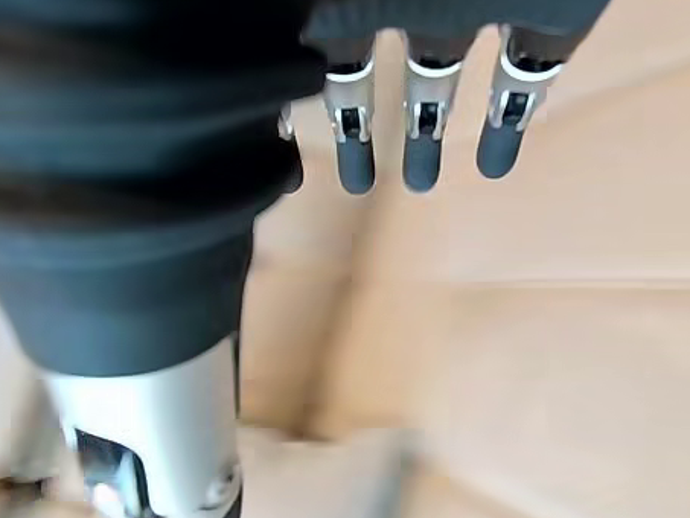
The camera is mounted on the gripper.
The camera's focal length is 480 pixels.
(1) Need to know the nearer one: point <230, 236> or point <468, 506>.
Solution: point <230, 236>
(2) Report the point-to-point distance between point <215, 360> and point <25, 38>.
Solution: 0.053 m
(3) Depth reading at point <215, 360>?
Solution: 0.081 m
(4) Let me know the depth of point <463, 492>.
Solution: 0.417 m
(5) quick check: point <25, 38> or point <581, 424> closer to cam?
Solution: point <25, 38>
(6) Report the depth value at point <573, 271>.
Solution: 0.407 m
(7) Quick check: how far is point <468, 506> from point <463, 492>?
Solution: 0.012 m
